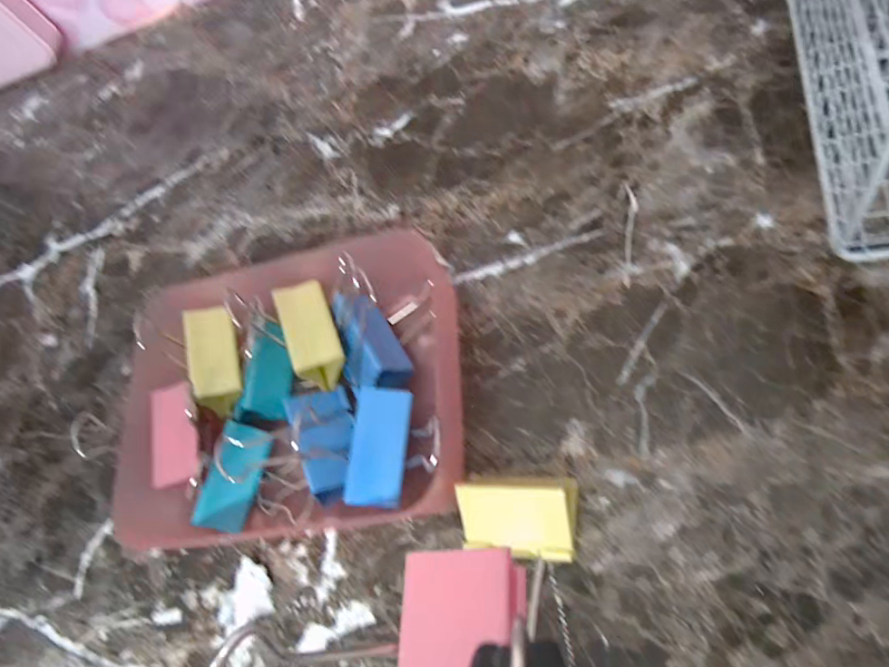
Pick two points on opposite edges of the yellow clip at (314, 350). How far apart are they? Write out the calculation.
Real span ≈ 5.5 cm
Edge pixels: (295, 286), (327, 389)
Span in the image = √((327 − 295)² + (389 − 286)²) = 108 px
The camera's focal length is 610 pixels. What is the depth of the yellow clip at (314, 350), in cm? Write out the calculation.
Depth = focal length × real span / span in the image = 610 × 5.5 / 108 = 31.1 cm
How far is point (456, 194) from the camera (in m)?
0.354
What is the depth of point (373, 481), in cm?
28.0
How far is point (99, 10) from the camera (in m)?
0.524
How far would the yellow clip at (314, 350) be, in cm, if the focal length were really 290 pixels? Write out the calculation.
Depth = focal length × real span / span in the image = 290 × 5.5 / 108 = 14.8 cm
